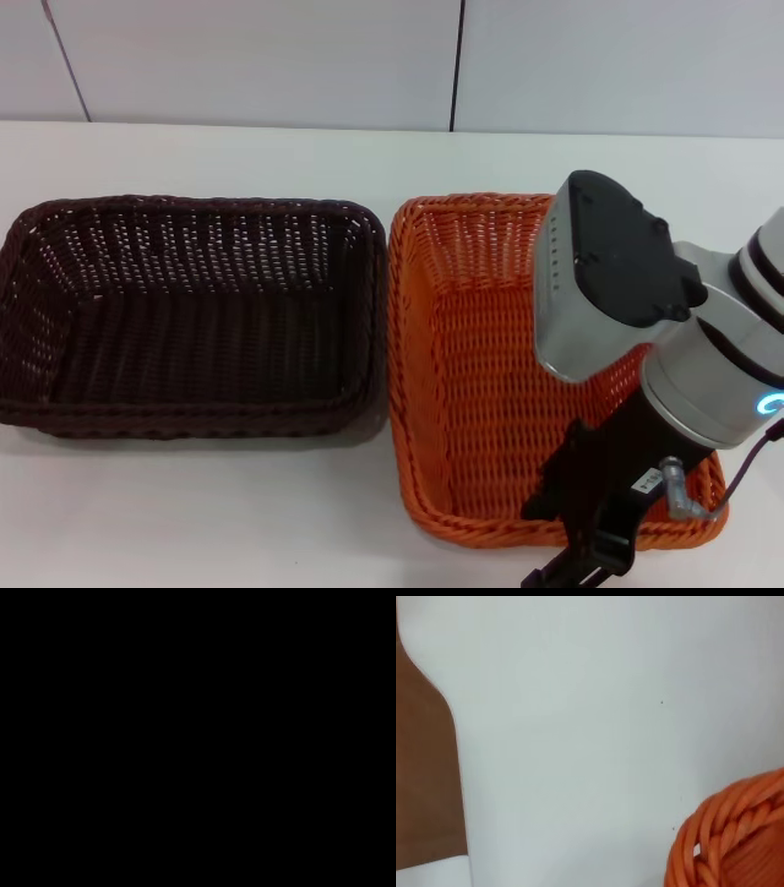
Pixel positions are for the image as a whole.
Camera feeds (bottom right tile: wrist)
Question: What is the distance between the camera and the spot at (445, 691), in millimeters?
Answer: 329 millimeters from the camera.

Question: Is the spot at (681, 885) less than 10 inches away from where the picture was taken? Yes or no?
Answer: yes

